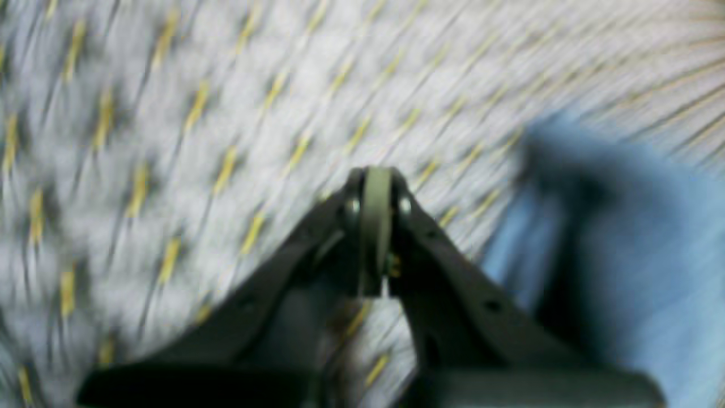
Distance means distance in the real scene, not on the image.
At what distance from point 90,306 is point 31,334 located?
17 millimetres

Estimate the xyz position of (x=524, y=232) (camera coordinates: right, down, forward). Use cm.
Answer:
(9.1, 1.4, 17.9)

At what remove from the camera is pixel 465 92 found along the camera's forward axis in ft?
0.556

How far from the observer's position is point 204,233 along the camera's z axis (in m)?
0.117

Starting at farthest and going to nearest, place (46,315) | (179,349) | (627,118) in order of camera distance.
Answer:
(627,118)
(46,315)
(179,349)

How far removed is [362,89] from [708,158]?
0.323 m

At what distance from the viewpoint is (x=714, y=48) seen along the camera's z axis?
0.279m

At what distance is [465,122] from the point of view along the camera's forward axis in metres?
0.169

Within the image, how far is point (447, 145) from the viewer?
6.44 inches

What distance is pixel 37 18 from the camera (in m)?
0.101

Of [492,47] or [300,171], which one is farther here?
[492,47]

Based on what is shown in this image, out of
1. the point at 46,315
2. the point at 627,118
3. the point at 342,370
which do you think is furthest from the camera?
the point at 627,118

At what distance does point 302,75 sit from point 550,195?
0.495 ft

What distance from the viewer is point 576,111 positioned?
0.203 metres

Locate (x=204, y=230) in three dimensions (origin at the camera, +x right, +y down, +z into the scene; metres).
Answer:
(-0.062, 0.009, 0.117)

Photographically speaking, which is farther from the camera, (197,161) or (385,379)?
(385,379)

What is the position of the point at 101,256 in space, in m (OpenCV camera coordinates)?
(-0.091, 0.017, 0.104)

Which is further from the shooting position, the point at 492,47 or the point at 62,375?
the point at 492,47

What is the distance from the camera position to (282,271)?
0.071m

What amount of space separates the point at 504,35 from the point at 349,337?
7.44 inches

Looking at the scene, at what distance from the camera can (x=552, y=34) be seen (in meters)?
0.198

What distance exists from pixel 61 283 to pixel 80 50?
8.0cm

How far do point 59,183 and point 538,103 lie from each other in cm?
23.4
